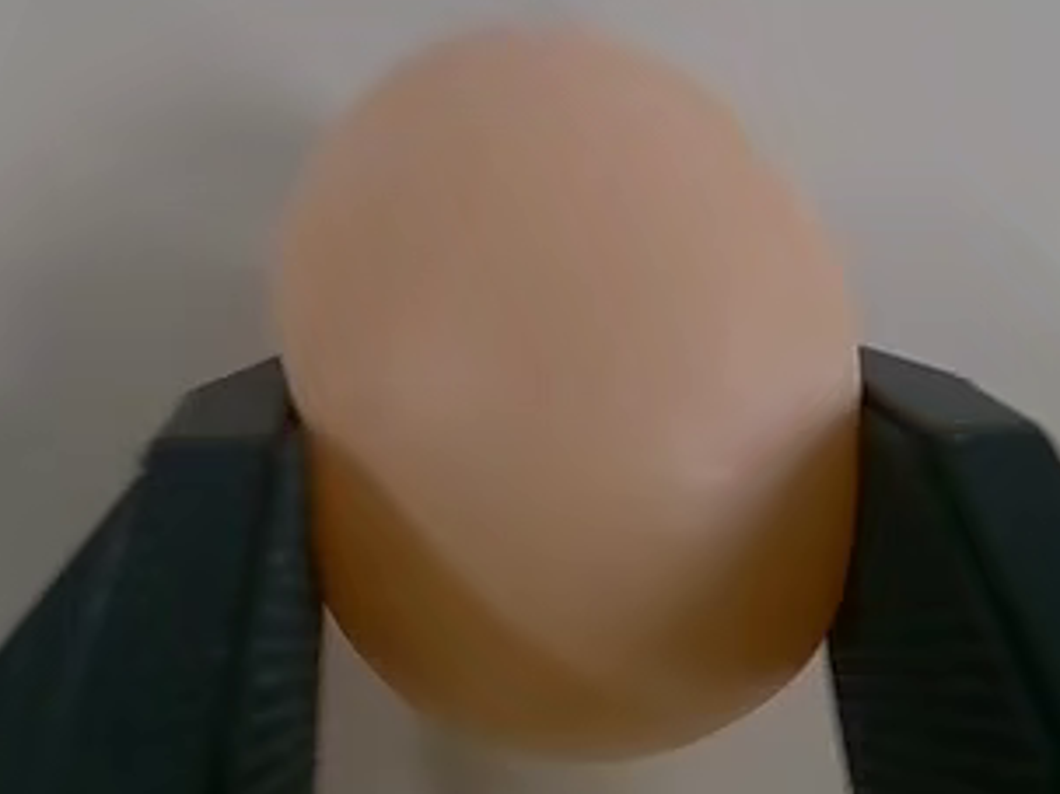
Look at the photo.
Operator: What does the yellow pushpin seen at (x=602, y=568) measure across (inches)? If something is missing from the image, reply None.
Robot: None
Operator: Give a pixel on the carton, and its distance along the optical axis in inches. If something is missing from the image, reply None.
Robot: None
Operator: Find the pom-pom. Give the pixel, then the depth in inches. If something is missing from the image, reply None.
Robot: None
